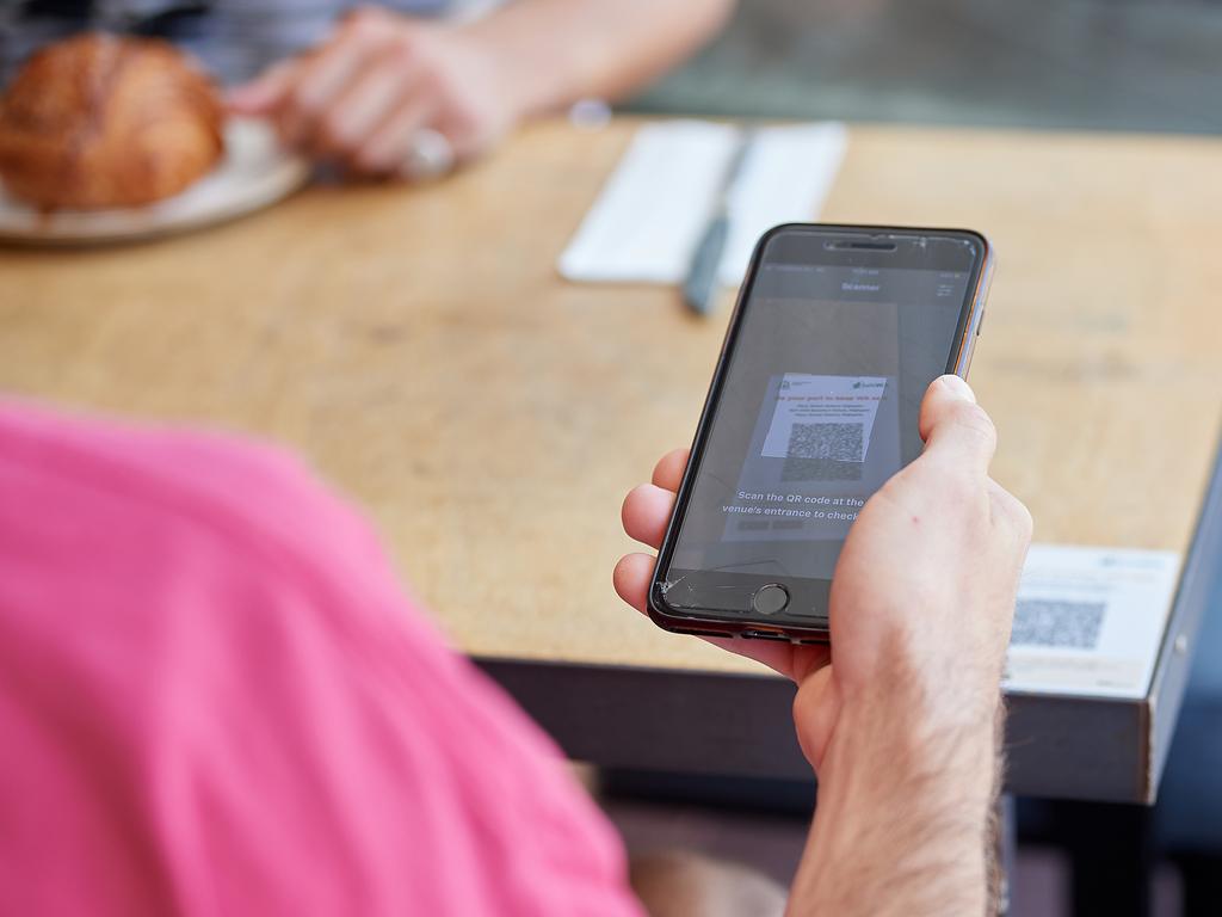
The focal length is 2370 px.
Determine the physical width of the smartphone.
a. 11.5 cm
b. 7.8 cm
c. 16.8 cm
b

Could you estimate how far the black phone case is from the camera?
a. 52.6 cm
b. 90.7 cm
b

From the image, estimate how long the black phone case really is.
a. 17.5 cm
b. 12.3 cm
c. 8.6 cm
a

